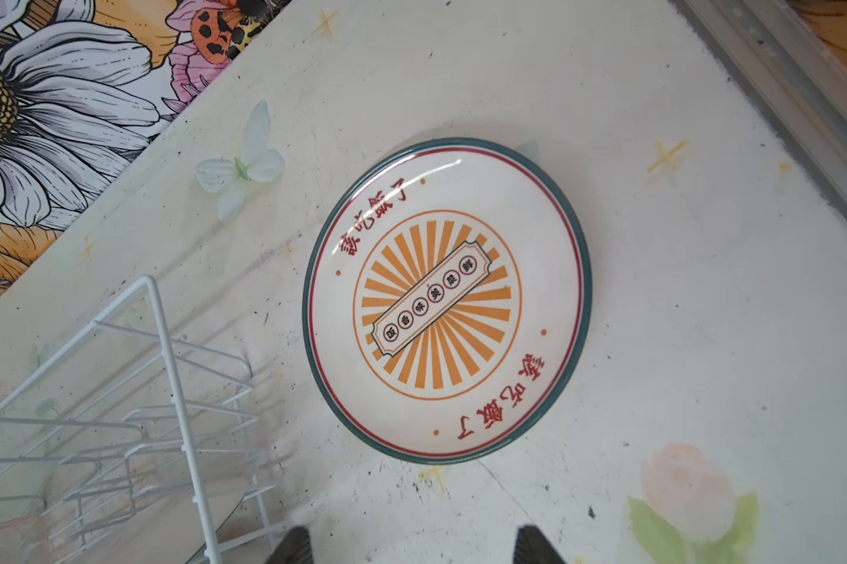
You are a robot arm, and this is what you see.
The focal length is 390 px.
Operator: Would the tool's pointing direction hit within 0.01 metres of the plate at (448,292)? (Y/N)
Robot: N
